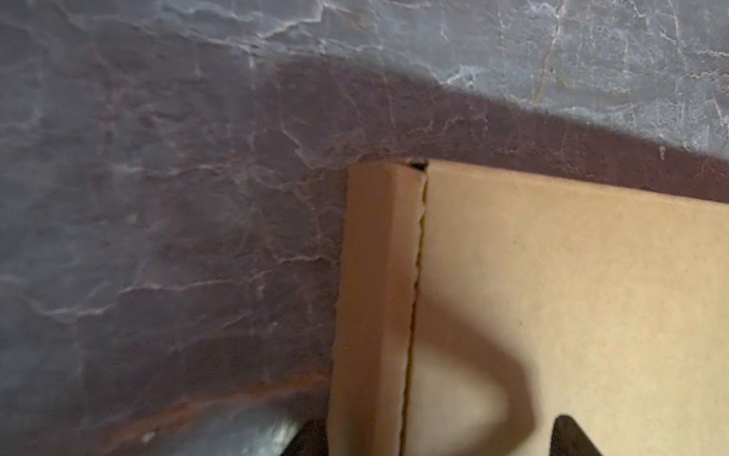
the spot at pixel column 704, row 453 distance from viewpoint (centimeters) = 12.4
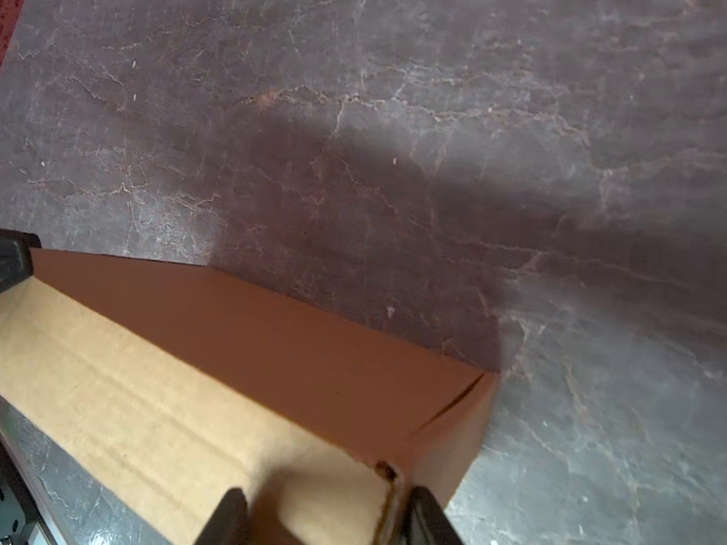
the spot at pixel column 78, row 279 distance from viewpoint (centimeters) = 15.4
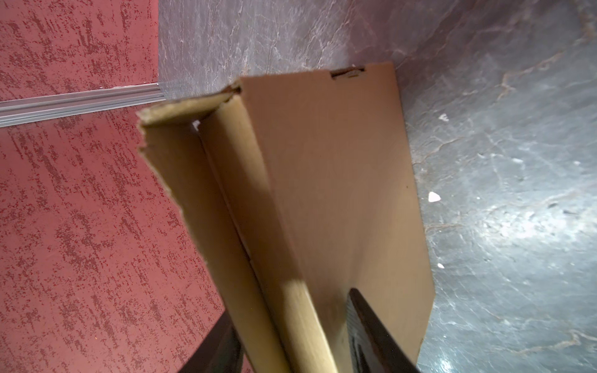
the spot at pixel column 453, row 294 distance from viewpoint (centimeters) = 18.9
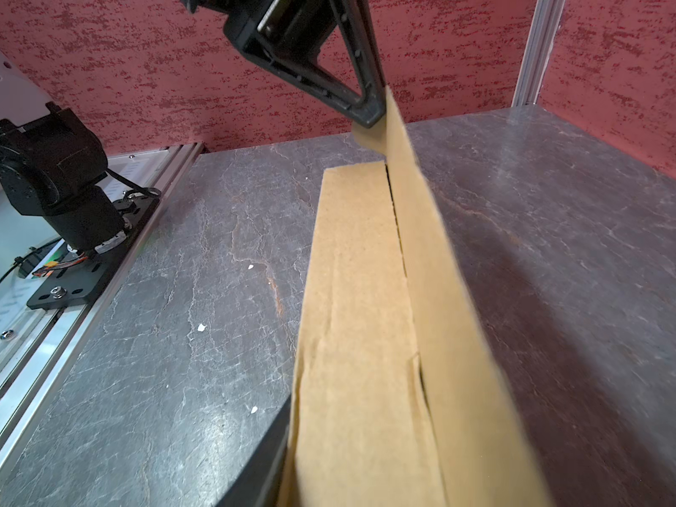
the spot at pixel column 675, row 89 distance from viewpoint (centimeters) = 34.8
